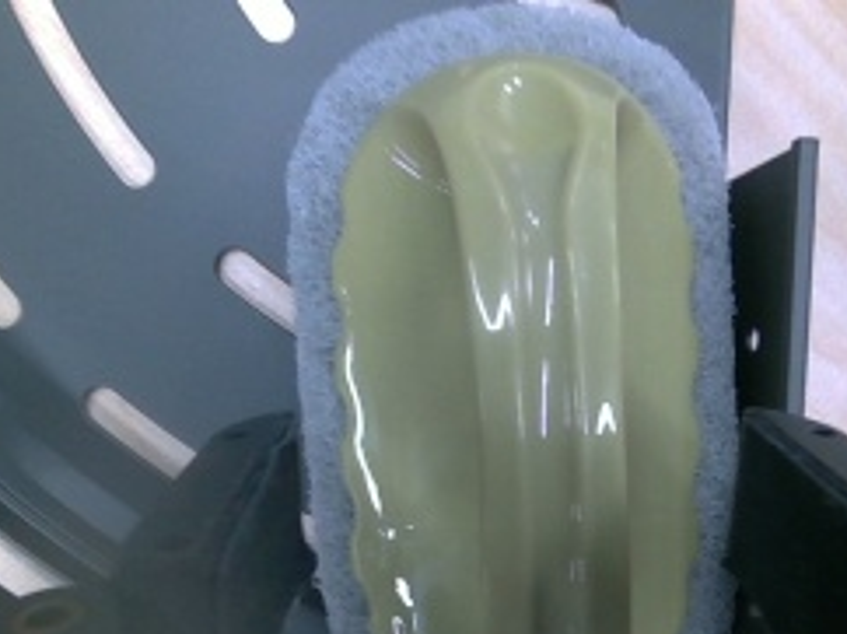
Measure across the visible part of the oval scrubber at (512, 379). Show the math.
Actual size ≈ 6.6 cm
Edges: (299, 392), (732, 367)
Size in pixels = sqrt((732 - 299)^2 + (392 - 367)^2) = 434 px
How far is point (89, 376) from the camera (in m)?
0.16
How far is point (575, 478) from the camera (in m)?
0.09
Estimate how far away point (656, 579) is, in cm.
10.7
